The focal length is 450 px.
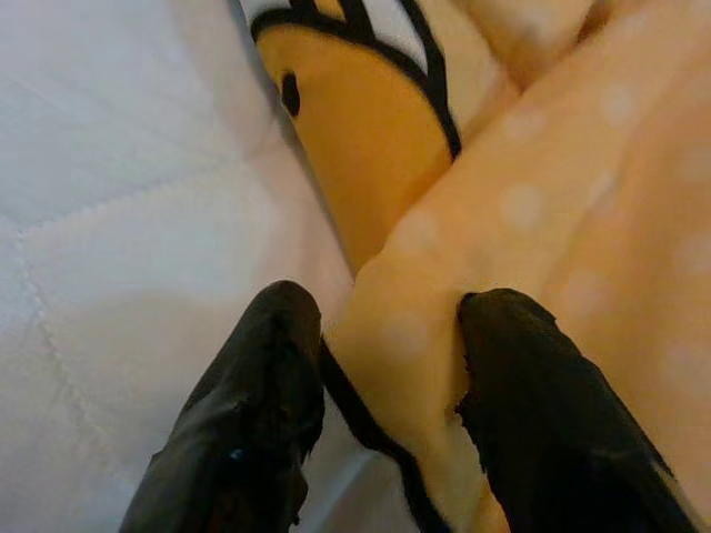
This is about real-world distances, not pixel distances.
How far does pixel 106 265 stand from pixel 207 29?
0.072m

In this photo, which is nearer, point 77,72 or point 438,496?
point 438,496

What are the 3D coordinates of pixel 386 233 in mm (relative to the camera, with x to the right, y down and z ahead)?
(8, -7, 108)

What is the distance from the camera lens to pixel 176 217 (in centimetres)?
11.5

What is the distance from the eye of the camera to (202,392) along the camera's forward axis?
70 millimetres

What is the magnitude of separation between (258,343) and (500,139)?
0.081 meters

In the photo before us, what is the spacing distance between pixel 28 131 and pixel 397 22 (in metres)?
0.091

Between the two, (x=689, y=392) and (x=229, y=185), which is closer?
(x=689, y=392)

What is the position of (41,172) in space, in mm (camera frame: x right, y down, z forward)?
(-73, -22, 105)

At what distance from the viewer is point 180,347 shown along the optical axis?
0.110 m

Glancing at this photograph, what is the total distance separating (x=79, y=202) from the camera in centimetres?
10.7

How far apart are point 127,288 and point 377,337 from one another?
2.40 inches

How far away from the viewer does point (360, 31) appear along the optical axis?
0.109 m

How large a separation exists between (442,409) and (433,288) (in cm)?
2.5

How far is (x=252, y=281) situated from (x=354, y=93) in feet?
0.177

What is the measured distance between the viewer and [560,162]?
112 millimetres

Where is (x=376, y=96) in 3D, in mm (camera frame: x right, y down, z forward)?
(6, -41, 111)

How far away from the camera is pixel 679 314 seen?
0.100 m

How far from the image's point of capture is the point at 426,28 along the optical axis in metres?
0.112

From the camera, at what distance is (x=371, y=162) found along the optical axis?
0.366 ft

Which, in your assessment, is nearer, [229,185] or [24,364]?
[24,364]
